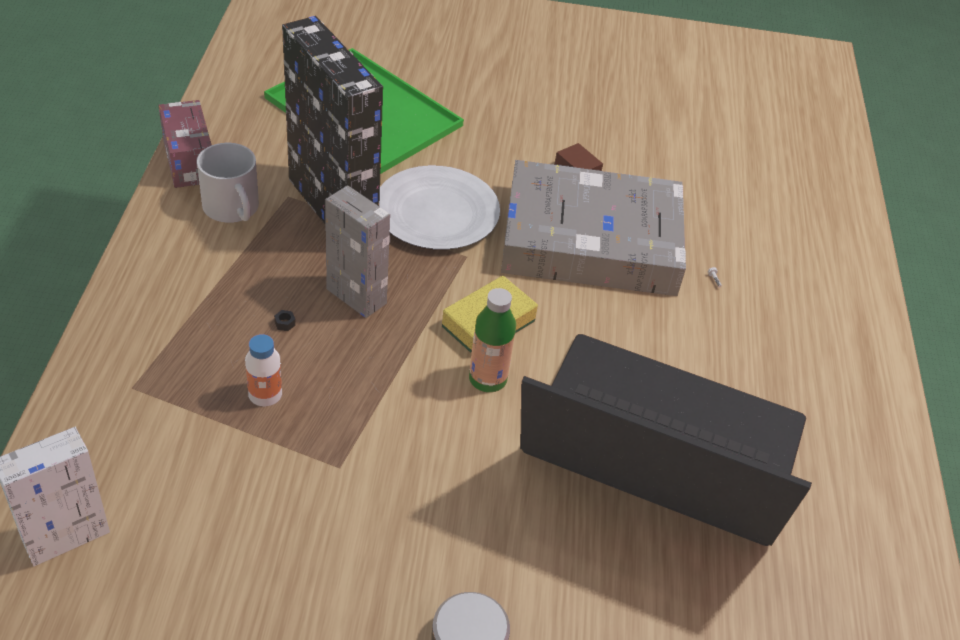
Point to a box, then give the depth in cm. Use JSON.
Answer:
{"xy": [330, 116], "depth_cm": 154.1}

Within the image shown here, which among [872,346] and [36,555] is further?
[872,346]

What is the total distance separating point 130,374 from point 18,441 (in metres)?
0.16

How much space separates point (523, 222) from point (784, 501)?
23.74 inches

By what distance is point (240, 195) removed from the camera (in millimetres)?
1635

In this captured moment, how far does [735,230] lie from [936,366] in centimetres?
134.4

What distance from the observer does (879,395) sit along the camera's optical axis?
1571 millimetres

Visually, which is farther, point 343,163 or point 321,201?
point 321,201

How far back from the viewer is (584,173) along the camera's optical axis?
1.76 meters

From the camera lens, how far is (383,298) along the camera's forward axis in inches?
62.65

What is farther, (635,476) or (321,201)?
(321,201)

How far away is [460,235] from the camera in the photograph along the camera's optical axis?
170.5cm

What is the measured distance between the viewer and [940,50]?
12.812 feet

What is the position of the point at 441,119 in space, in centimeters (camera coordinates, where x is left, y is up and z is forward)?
(6.5, 33.7, 190.8)

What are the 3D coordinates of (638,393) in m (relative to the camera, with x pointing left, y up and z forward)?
(-0.212, -0.098, 1.519)

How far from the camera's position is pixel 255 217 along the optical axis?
1.71m

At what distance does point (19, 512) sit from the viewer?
1.21 metres

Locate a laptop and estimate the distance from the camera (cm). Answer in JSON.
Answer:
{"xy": [663, 452], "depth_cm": 127.1}

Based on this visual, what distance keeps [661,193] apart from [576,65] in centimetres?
43.0
